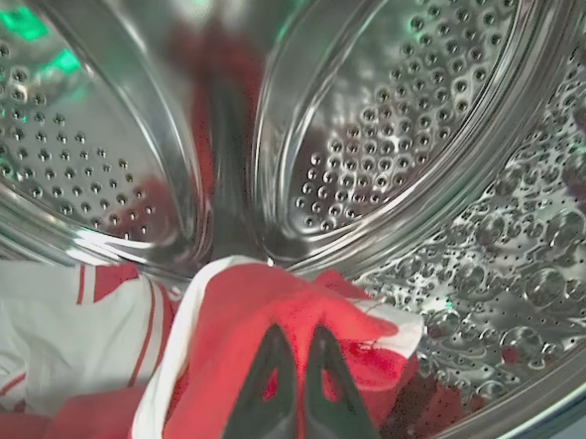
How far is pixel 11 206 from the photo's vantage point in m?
0.373

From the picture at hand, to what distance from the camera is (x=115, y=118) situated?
36.0 centimetres

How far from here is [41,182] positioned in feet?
1.227

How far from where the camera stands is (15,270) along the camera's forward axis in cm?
35.5

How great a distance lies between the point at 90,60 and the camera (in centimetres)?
33.9

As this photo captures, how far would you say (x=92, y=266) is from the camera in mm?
381

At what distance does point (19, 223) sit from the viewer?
0.376 meters

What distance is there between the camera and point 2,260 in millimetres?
355
